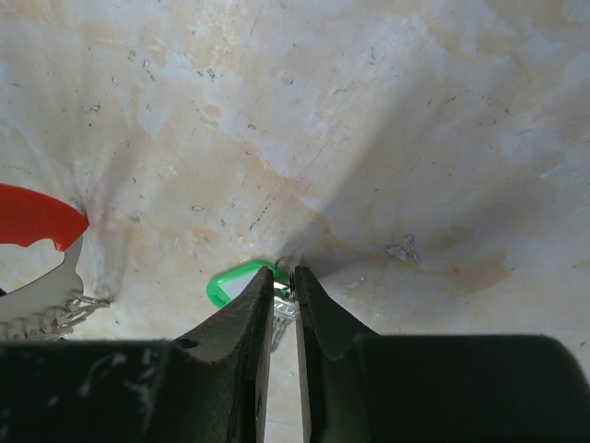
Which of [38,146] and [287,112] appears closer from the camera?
[287,112]

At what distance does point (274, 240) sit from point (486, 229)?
0.078 m

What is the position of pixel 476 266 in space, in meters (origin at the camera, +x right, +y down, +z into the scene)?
(0.060, 0.014, 0.119)

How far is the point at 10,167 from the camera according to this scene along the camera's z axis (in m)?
0.203

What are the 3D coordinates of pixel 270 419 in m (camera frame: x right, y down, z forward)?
(-0.015, 0.122, 0.224)

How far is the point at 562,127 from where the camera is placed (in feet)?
0.297

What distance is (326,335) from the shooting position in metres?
0.078

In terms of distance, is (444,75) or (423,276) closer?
(444,75)

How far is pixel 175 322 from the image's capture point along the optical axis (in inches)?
8.38

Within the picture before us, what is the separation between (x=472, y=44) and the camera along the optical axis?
9.0 cm

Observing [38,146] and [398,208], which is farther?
[38,146]

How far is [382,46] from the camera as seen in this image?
0.098m

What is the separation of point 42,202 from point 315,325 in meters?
0.149

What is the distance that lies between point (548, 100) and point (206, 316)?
174 millimetres

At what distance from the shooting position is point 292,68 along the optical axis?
0.364 ft

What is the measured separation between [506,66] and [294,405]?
0.628 feet

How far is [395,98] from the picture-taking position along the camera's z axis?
0.103 m

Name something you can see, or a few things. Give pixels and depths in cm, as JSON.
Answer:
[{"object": "red tag", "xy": [32, 217], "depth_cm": 16.2}, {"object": "green tag", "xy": [231, 283], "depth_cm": 17.2}]
